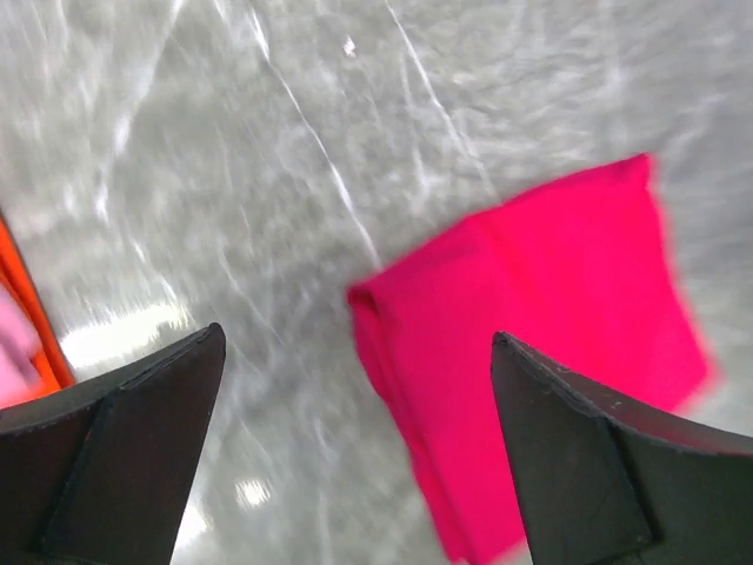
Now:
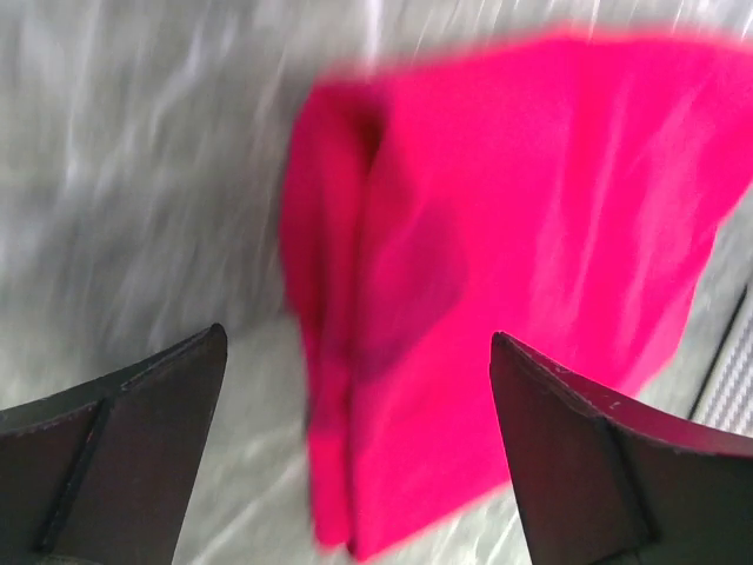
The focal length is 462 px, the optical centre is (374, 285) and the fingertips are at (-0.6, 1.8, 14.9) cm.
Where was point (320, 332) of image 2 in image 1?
[395, 403]
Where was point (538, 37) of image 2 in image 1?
[459, 220]
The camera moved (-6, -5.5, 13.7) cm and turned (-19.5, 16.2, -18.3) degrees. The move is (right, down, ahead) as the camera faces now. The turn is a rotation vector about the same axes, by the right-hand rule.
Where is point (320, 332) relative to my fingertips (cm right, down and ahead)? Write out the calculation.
Same point in image 1: (395, 403)
Lens distortion: small
Corrected for the turn = (395, 403) rotated by (19.5, -16.2, 18.3) degrees = (251, 225)
Parallax in y = 225 - 332 = -107 px
Pixels from centre = 225 - 285 = -60 px
Depth = (focal length * move down - pixels from centre * move ahead) / parallax = (462 * (-5.5) - (-60) * 13.7) / (-107) = (-2541 - (-822)) / (-107) = -1719 / (-107) = 16.1 cm
Right of the camera = (x - centre x) * depth / focal length = (320 - 374) * 16.1 / 462 = -1.9 cm
Down from the camera = (y - centre y) * depth / focal length = (332 - 285) * 16.1 / 462 = 1.6 cm
Offset = (right, down, depth) - fingertips = (-1.9, 1.6, 16.1) - (-0.6, 1.8, 14.9) = (-1.3, -0.2, 1.2) cm
Is that point where the fingertips would close? maybe
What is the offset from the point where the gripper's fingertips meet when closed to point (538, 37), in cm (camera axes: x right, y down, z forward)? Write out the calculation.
Same point in image 1: (459, 220)
Lens distortion: small
Corrected for the turn = (459, 220) rotated by (19.5, -16.2, 18.3) degrees = (375, 62)
Parallax in x = 375 - 538 = -163 px
Pixels from centre = 375 - 374 = 1 px
Depth = (focal length * move right - pixels from centre * move ahead) / parallax = (462 * (-6) - 1 * 13.7) / (-163) = (-2772 - 13.7) / (-163) = -2785.7 / (-163) = 17.1 cm
Right of the camera = (x - centre x) * depth / focal length = (538 - 374) * 17.1 / 462 = 6.1 cm
Down from the camera = (y - centre y) * depth / focal length = (37 - 285) * 17.1 / 462 = -9.2 cm
Offset = (right, down, depth) - fingertips = (6.1, -9.2, 17.1) - (-0.6, 1.8, 14.9) = (6.7, -11.0, 2.2) cm
Is that point where the fingertips would close? no
